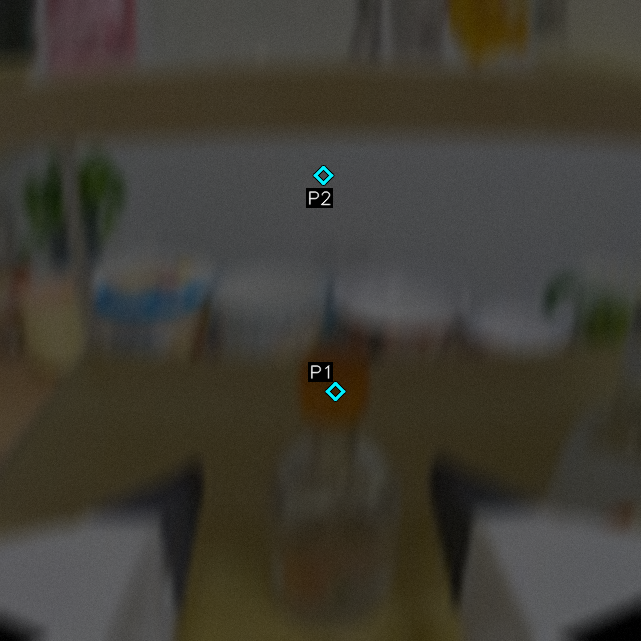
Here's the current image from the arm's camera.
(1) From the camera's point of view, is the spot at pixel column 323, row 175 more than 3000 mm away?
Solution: No
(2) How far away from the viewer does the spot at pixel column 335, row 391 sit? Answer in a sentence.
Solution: I'd say 128 mm.
